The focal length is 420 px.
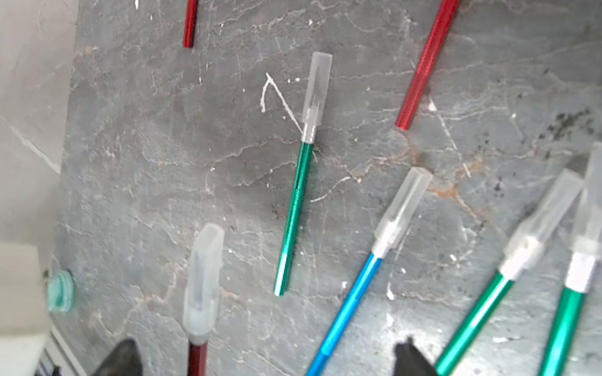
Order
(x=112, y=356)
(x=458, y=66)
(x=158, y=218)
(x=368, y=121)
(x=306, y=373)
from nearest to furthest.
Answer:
(x=112, y=356)
(x=458, y=66)
(x=368, y=121)
(x=306, y=373)
(x=158, y=218)

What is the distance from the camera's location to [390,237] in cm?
22.2

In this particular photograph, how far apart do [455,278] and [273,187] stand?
0.402 ft

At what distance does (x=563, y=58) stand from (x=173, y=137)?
284 mm

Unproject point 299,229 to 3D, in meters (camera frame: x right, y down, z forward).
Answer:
(-0.003, 0.023, 0.273)

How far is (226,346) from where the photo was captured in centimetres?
32.5

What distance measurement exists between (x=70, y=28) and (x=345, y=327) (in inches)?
21.16

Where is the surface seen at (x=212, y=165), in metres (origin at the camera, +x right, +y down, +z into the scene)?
(-0.070, -0.018, 0.324)

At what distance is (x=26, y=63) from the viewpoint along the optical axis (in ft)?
1.718

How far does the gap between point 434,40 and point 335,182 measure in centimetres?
9.3

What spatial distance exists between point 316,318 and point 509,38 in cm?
17.8

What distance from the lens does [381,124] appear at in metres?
0.231

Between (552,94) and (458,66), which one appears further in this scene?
(458,66)

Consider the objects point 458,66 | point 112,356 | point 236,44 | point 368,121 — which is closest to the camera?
point 112,356

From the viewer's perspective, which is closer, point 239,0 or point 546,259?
point 546,259

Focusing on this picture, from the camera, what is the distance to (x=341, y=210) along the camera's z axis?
0.252 m

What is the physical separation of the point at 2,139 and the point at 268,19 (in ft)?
1.497

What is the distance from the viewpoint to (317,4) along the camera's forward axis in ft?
0.822

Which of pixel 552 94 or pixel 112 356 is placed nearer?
pixel 112 356

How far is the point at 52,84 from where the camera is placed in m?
0.556

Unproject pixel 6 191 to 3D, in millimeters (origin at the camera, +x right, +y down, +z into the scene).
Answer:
(-404, 4, 557)

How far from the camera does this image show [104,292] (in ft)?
1.475

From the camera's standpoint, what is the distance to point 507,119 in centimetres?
19.2
